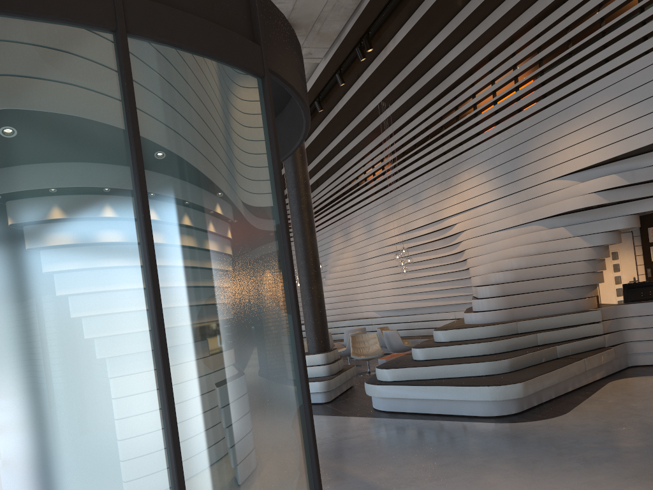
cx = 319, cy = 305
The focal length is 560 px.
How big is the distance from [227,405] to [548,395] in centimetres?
572

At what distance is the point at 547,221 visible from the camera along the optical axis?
8572 mm

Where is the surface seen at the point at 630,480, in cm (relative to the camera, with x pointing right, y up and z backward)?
(215, -121, -390)

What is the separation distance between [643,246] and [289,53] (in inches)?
394

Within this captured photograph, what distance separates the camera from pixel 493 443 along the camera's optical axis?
17.2ft

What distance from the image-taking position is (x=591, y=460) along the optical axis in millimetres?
4404

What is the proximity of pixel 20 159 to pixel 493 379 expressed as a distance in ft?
19.0

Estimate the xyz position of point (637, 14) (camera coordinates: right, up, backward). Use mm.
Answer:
(5451, 5003, -9655)

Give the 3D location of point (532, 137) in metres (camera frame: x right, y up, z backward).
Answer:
(3.27, 2.59, -8.66)

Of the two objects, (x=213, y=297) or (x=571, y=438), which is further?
(x=571, y=438)

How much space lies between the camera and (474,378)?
667cm

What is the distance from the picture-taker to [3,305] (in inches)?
58.7

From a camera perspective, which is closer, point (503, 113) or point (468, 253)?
point (503, 113)

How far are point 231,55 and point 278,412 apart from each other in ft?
4.22

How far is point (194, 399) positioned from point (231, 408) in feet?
0.48

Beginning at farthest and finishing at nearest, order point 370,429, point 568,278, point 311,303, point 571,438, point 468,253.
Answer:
point 468,253
point 311,303
point 568,278
point 370,429
point 571,438

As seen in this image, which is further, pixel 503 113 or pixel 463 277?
pixel 463 277

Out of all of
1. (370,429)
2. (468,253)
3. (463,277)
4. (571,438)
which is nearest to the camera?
(571,438)

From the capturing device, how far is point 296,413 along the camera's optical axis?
2.13m

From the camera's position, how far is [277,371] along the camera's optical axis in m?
2.05

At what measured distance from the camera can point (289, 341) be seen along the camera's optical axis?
2.14 m

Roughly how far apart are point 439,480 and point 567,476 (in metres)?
0.94

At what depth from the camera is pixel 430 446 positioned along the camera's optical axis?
537 centimetres
